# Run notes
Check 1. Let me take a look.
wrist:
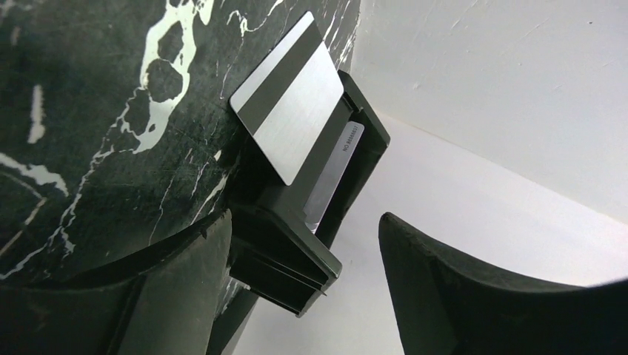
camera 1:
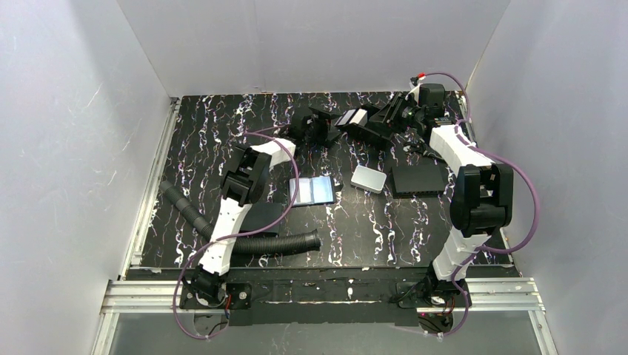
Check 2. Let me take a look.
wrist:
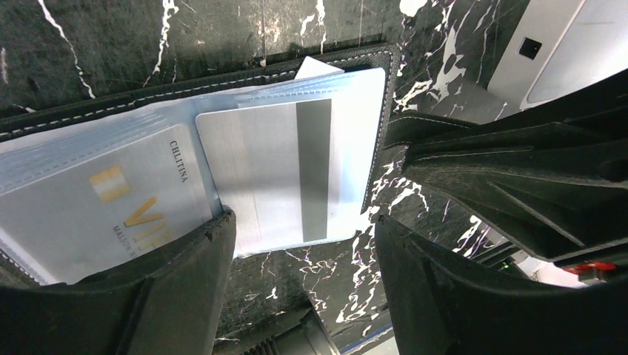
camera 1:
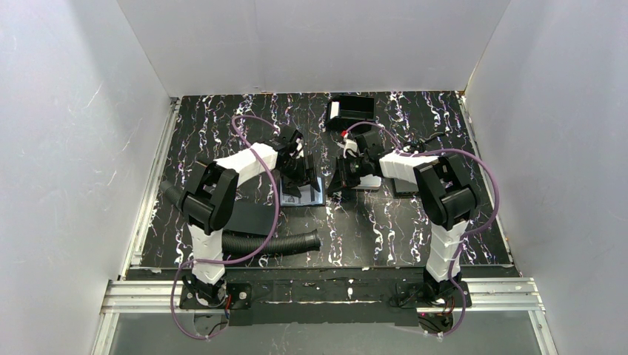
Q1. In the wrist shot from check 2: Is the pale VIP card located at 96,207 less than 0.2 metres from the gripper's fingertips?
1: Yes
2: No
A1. 1

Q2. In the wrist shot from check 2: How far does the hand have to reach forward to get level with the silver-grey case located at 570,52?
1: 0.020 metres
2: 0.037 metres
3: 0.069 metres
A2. 3

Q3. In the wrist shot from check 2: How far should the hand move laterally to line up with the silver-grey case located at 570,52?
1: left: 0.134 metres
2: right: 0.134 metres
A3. 2

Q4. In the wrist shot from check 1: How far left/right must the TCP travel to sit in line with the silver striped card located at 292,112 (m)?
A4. Left: 0.006 metres.

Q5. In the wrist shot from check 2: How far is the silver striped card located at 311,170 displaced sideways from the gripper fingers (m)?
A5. Right: 0.004 metres.

